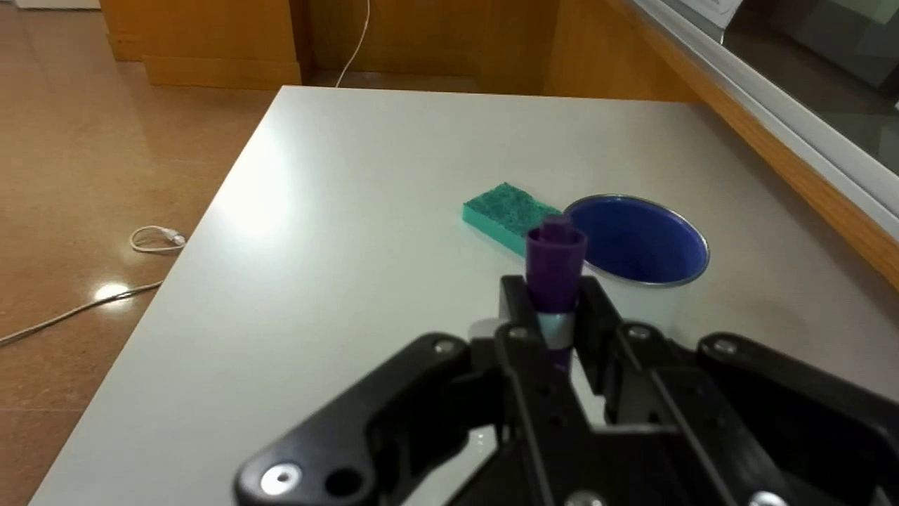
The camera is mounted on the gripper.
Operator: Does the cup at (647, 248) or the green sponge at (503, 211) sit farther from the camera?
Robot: the green sponge
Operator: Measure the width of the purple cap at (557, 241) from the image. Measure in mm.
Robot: 17 millimetres
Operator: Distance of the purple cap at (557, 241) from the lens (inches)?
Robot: 6.2 inches
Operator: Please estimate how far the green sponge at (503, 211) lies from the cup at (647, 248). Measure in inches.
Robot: 5.7 inches
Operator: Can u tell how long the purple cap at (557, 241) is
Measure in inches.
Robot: 1.2 inches
